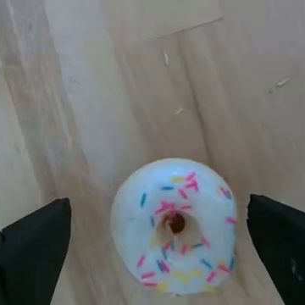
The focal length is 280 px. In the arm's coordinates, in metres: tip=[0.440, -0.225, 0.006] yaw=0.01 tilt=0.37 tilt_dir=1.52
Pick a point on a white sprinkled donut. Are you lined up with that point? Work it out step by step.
White sprinkled donut: at (178, 226)
Going straight down, the gripper lands at: (157, 203)
Error right in the picture ~ 0.008 m
Error up in the picture ~ -0.008 m
Picture right, in the arm's axes = (cos(yaw), sin(yaw)) = (cos(0.01), sin(0.01)) = (1.000, 0.010)
Picture up, in the arm's axes = (-sin(yaw), cos(yaw)) = (-0.010, 1.000)
Move = error right * picture right + error up * picture up = 0.008 * (1.000, 0.010) + (-0.008) * (-0.010, 1.000) = (0.008, -0.008) m
Goal = tip + move = (0.440, -0.225) + (0.008, -0.008) = (0.448, -0.233) m
Length of the move = sqrt(0.008**2 + (-0.008)**2) = 0.011 m
Lined up (within 0.02 m)? 0.011 < 0.02, so yes
